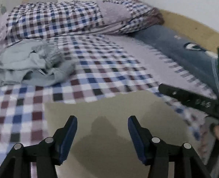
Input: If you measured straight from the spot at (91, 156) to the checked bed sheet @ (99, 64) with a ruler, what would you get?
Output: 0.309 m
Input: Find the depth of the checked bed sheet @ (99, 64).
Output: 0.392 m
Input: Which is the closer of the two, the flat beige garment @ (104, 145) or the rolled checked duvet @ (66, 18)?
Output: the flat beige garment
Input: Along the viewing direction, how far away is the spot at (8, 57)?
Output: 0.266 m
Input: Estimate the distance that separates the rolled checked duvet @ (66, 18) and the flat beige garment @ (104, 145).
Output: 0.707 m
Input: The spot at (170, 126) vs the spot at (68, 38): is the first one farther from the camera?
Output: no
